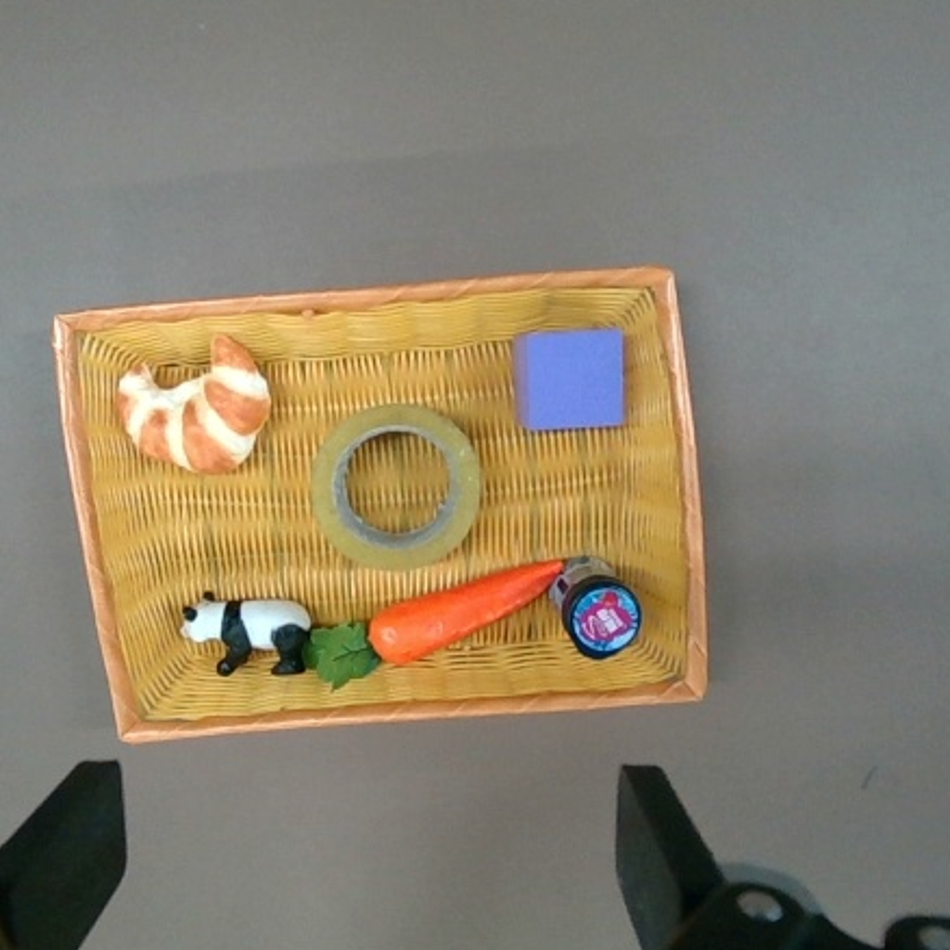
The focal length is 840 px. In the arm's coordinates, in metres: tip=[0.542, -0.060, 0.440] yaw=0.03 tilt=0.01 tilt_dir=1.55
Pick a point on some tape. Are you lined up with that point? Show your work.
Tape: at (389, 551)
Where the gripper would land: (408, 542)
Error right in the image ≈ -0.013 m
Error up in the image ≈ -0.006 m
Image right, in the arm's axes = (cos(yaw), sin(yaw)) = (cos(0.03), sin(0.03)) = (1.000, 0.030)
Image up, in the arm's axes = (-sin(yaw), cos(yaw)) = (-0.030, 1.000)
Move = error right * image right + error up * image up = -0.013 * (1.000, 0.030) + (-0.006) * (-0.030, 1.000) = (-0.013, -0.006) m
New position = tip + move = (0.542, -0.060) + (-0.013, -0.006) = (0.529, -0.066) m
Distance to move = sqrt((-0.013)^2 + (-0.006)^2) = 0.014 m
Lined up (within 0.02 m)? 0.014 < 0.02, so yes
